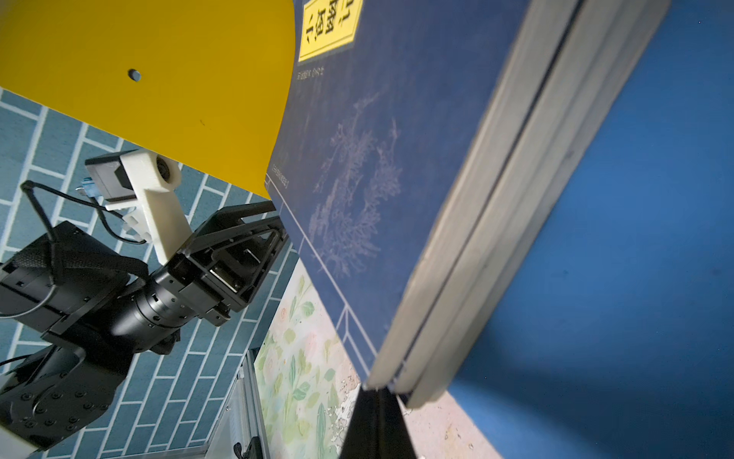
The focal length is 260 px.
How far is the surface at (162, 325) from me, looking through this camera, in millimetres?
It's about 223 millimetres away.

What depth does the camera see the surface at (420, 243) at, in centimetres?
Roughly 6.2 centimetres from the viewpoint.

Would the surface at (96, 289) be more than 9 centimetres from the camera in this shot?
Yes.

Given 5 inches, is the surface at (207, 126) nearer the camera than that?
No.

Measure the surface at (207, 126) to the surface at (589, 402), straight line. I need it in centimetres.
Roughly 23.1 centimetres.

